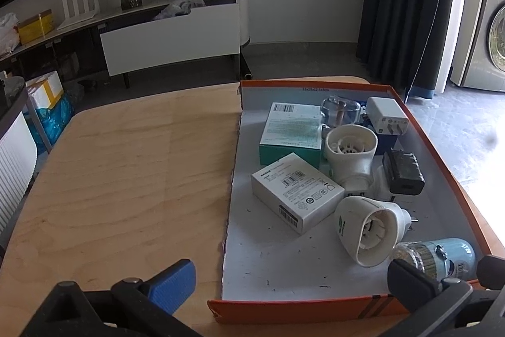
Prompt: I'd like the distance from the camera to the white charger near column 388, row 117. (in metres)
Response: 0.323 metres

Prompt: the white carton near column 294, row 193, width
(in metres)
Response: 0.078 metres

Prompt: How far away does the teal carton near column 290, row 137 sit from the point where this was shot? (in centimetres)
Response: 33.0 centimetres

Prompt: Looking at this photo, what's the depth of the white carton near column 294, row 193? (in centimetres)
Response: 27.6 centimetres

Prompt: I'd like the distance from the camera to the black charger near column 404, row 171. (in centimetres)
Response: 27.0 centimetres

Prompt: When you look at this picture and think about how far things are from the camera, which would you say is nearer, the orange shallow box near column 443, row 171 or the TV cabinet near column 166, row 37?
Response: the orange shallow box

